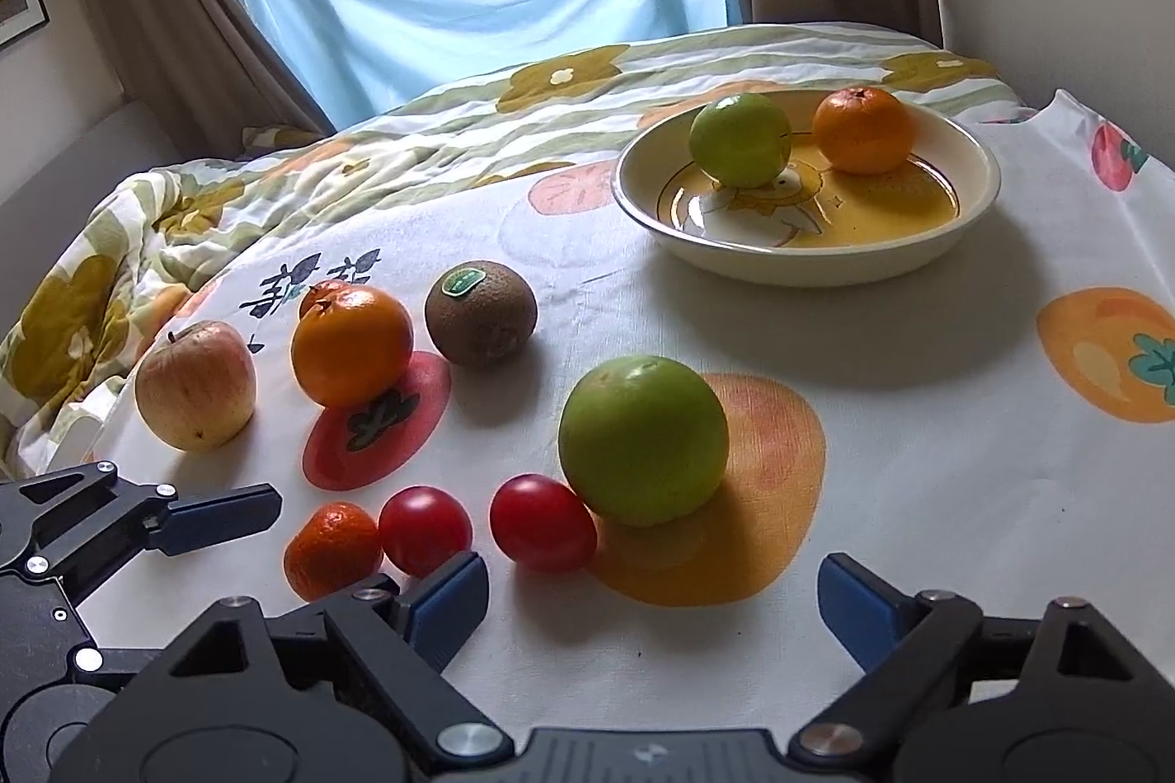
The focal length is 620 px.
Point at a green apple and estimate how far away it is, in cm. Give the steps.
Location: (641, 432)
Endpoints: (643, 355), (643, 527)
Size in the image = 527 - 355 = 172 px
Real size ≈ 5.3 cm
Distance = focal length · real size / size in the image = 620 · 5.3 / 172 = 19.1 cm
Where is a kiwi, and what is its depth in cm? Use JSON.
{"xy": [481, 312], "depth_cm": 24.9}
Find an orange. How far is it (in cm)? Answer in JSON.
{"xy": [862, 127], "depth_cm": 28.8}
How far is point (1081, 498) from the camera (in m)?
0.171
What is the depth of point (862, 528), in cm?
18.5
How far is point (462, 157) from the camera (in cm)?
97.4
